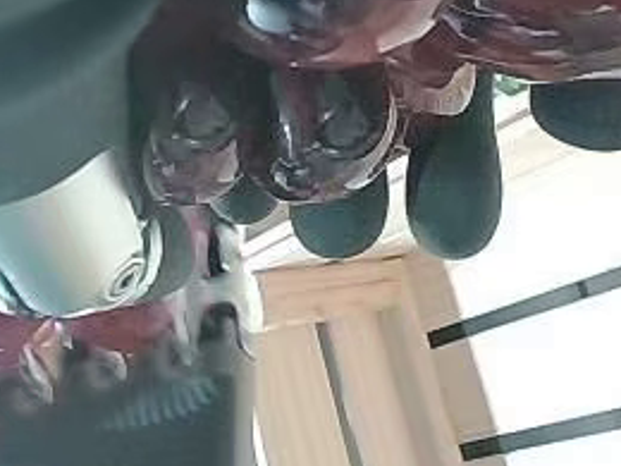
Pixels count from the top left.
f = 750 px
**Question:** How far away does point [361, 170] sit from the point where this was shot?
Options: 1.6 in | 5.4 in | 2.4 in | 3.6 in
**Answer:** 3.6 in

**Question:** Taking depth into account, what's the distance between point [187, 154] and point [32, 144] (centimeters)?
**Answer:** 2.0 cm

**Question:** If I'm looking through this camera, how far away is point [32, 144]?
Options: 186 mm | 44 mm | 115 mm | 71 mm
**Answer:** 71 mm

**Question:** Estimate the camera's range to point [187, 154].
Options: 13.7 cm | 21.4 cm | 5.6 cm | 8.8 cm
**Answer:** 8.8 cm

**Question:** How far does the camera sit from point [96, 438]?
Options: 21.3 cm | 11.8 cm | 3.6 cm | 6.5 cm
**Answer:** 21.3 cm

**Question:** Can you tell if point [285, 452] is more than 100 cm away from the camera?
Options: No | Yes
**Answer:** No

